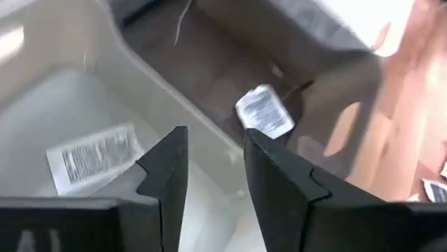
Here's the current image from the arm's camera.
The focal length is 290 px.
Question: Distance and direction, both horizontal and vertical, from the gripper's aim to the barcoded white label near (91, 157)? Measure in inches. Digits only. Use signs: + is right and up.
Answer: [-3.2, -2.0]

Question: Along the approach axis only, how far from the fingertips to the barcoded white label near (91, 157)? Measure in inches. Digits only.
Answer: 2.9

